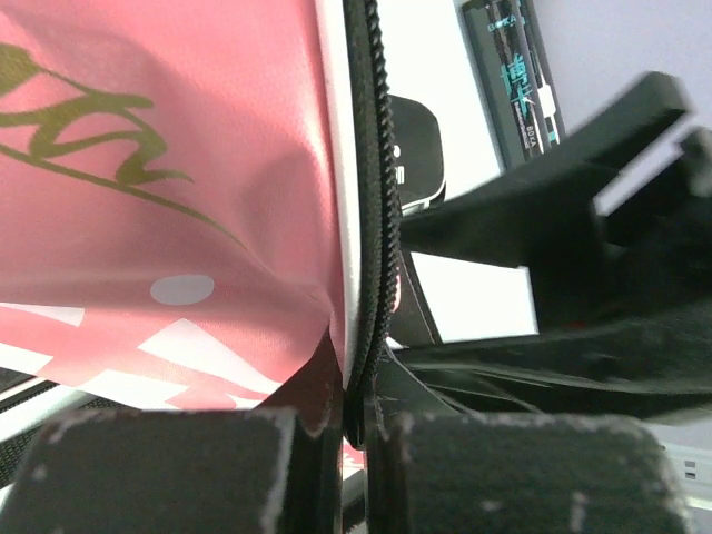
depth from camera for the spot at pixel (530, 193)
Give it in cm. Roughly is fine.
17
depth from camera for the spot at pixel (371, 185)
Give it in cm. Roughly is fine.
8
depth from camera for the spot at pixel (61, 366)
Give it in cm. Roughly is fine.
18
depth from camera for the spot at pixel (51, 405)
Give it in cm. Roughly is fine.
20
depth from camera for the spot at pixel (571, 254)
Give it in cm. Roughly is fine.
19
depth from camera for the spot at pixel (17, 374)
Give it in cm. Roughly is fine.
19
